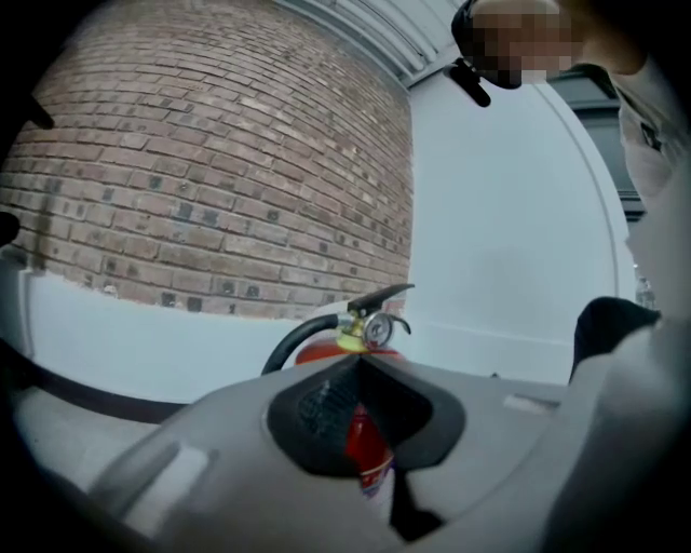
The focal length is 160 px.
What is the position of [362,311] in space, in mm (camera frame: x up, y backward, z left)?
(-36, -154, -10)

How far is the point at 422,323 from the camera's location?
80.9 cm

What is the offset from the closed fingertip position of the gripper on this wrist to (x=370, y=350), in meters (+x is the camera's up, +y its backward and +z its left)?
(-0.019, -0.034, -0.010)

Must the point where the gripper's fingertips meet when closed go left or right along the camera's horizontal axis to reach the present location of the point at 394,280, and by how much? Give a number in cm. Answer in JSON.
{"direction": "right", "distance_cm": 22.1}

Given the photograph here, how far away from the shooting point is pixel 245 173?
393 millimetres

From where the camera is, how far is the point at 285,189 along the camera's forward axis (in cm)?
47.7

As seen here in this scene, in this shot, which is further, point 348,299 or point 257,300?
point 348,299

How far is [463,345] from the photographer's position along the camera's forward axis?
0.64 metres

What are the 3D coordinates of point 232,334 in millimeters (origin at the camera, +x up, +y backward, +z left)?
(-165, -371, 326)

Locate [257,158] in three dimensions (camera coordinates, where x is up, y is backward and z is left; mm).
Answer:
(370, -408, 300)

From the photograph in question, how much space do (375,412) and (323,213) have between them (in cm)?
59.1

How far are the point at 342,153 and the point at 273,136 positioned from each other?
0.30 meters

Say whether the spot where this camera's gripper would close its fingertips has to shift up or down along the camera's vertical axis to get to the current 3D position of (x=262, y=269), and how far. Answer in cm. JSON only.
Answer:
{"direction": "up", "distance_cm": 6.8}

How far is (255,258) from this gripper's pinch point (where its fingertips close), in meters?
0.45

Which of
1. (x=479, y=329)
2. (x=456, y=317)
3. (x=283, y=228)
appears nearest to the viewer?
(x=283, y=228)

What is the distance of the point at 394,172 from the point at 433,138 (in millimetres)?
504

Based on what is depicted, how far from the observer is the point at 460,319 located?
68.1cm

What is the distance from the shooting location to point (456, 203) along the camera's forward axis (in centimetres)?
76.8

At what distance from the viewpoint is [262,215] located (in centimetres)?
43.9

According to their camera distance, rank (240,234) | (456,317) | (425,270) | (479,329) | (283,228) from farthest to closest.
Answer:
(425,270)
(456,317)
(479,329)
(283,228)
(240,234)

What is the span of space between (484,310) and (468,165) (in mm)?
811

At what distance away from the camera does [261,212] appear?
436 mm

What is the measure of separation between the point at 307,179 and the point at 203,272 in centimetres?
44.7

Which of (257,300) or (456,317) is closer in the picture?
(257,300)

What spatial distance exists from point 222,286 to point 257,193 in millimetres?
291

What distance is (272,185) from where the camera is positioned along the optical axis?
1.476 ft

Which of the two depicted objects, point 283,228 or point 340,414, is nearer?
point 340,414
